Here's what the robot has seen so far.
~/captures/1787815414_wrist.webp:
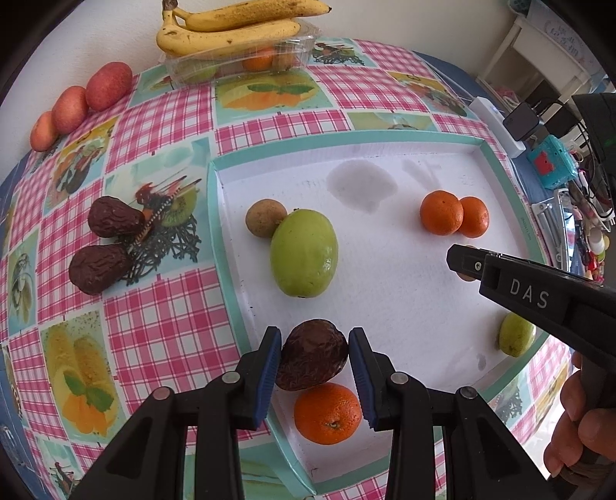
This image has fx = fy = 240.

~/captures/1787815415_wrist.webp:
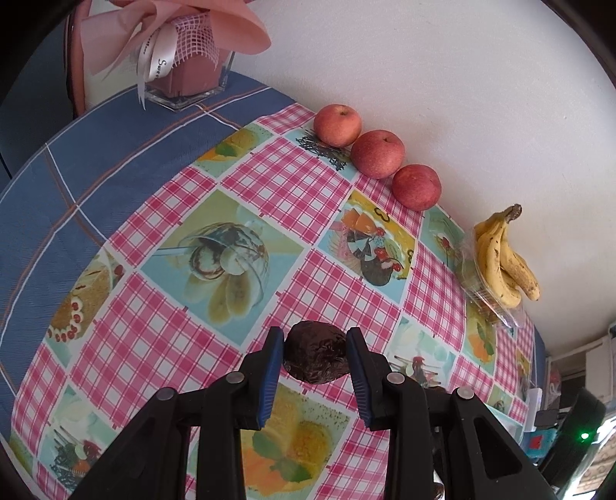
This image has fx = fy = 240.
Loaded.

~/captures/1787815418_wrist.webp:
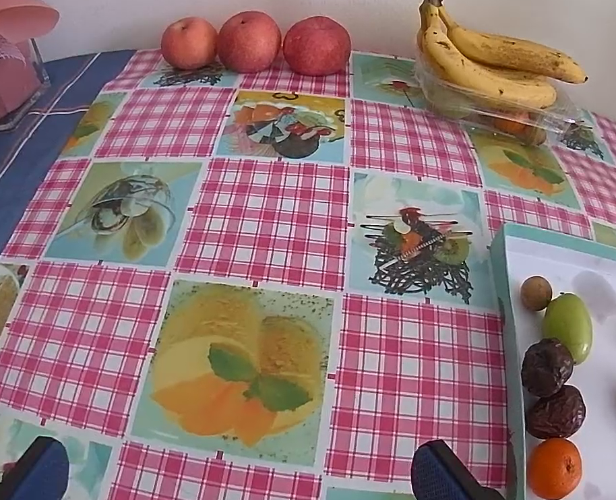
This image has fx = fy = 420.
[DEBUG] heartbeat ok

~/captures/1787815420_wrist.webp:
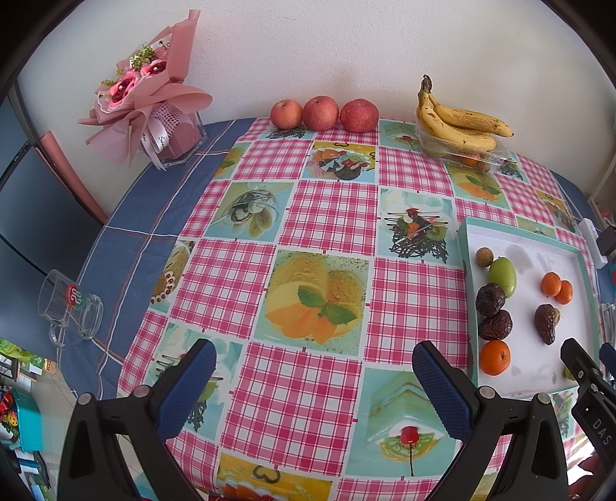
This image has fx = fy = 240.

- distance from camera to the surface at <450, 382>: 69 mm
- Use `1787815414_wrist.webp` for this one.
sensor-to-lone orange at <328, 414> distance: 107 mm
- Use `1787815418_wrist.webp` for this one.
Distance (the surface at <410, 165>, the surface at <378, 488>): 263 mm
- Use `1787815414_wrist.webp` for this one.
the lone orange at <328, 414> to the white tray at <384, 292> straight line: 89 mm
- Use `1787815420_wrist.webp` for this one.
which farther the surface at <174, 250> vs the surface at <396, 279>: the surface at <174, 250>
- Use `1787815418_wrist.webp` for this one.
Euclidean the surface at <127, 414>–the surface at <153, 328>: 61 mm
